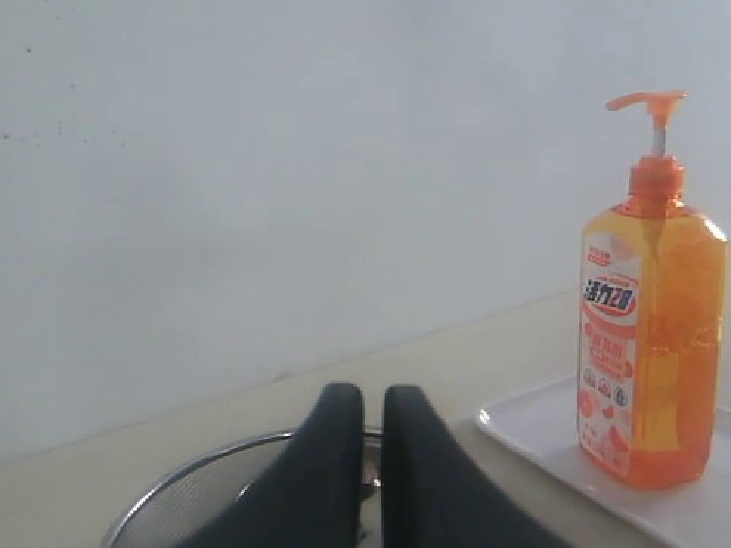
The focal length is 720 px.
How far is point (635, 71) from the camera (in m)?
0.884
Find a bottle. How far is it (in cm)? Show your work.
Position in the image: (653, 346)
Edge pixels: (645, 491), (663, 91)
Apparent size = √((663 − 645)² + (491 − 91)²) = 400 px
Actual size ≈ 27.8 cm
Distance = focal length × actual size / apparent size = 720 × 27.8 / 400 = 50.0 cm
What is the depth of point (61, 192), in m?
0.585
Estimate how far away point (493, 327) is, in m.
0.827
